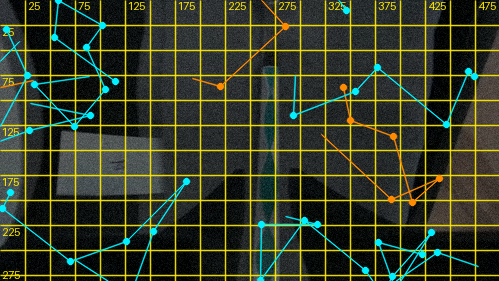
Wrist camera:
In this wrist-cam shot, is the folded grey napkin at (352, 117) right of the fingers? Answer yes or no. yes
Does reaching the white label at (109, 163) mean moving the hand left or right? left
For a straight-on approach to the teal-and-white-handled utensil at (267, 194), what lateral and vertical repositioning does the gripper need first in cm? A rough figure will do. 0 cm to the left, then 1 cm down
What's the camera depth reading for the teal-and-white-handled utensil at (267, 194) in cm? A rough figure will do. 12 cm
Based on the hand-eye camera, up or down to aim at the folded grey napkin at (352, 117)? up
